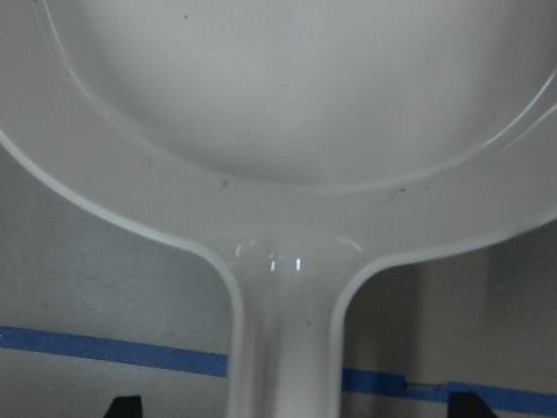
### depth from camera for the surface at 474,347
Use m. Number only.
0.205

### depth from camera for the surface at 413,61
Use m. Number only.
0.189

### depth from camera for the surface at 524,165
Use m. Number only.
0.168

### depth from camera for the surface at 18,127
Use m. Number only.
0.146

### depth from camera for the surface at 224,154
Use m. Number only.
0.194

### depth from camera for the surface at 128,132
Use m. Number only.
0.191

### Check whether the distance from the camera to the surface at 90,47 exceeds 0.13 metres. Write 1 for yes and 0 for no.
1

### What's the 3D distance the surface at 524,165 to the surface at 474,347 in m? Number only.
0.077

